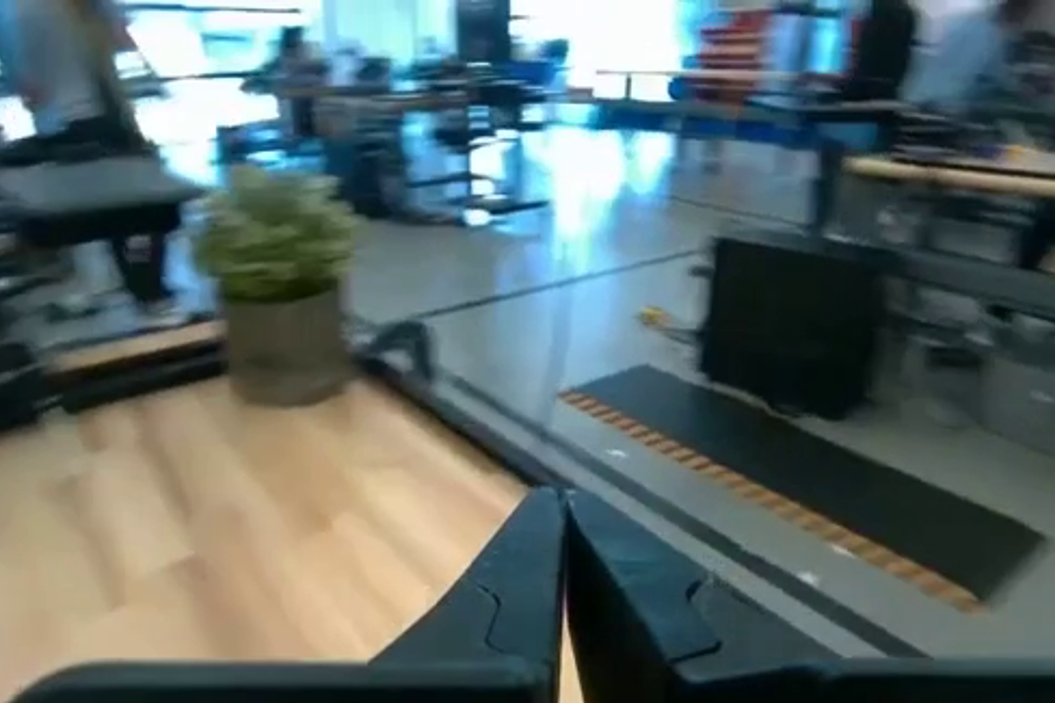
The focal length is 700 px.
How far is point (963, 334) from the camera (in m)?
2.655
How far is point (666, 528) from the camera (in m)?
1.976
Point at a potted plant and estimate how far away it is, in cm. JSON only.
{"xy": [273, 247], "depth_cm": 65.9}
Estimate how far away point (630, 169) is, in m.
5.197
